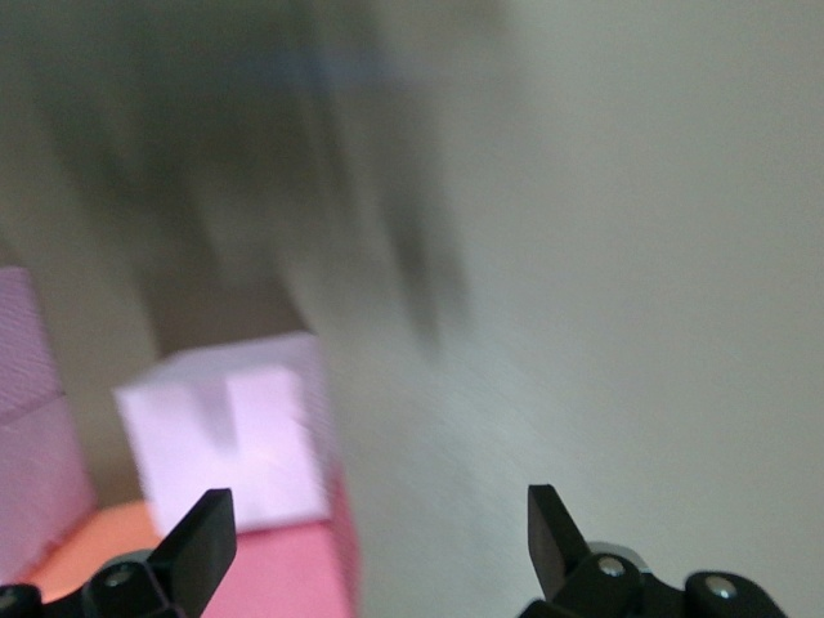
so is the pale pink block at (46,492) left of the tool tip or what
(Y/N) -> Y
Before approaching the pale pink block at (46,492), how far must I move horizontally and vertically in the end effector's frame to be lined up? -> You'd move 6 in left and 1 in down.
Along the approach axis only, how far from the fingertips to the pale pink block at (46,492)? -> About 2 in along the axis.
